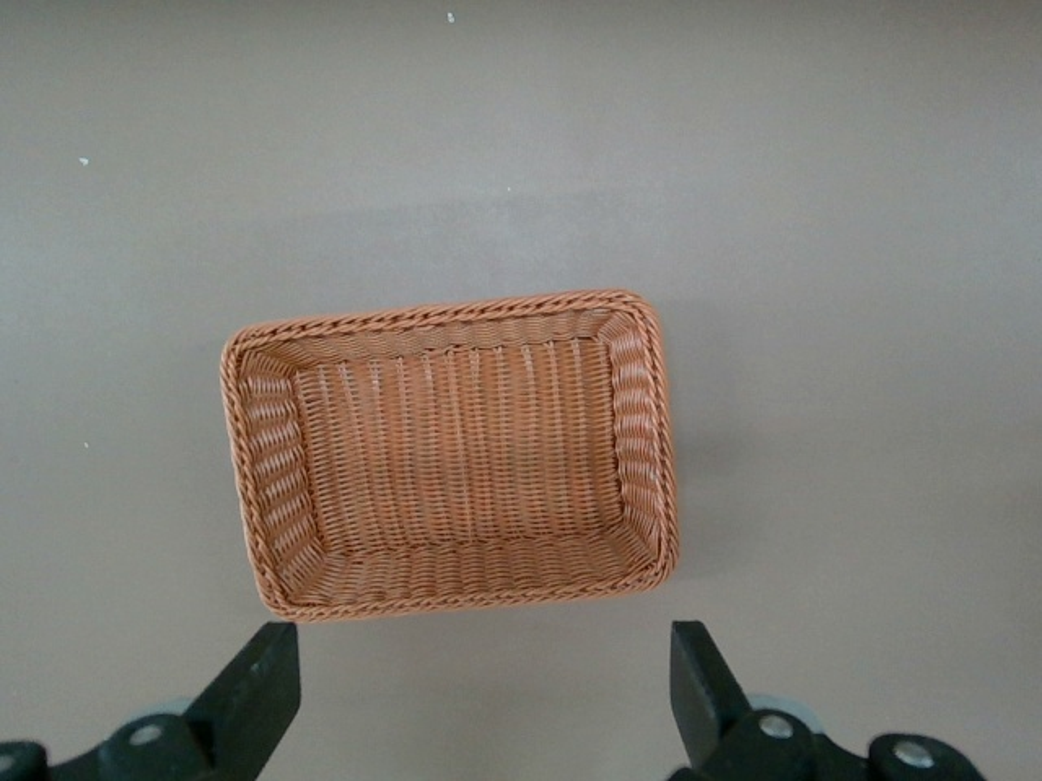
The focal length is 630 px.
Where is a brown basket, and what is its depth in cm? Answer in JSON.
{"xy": [464, 454], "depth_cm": 55.3}
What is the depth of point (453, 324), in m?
0.492
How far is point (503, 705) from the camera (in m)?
0.587
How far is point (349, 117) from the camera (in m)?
0.526
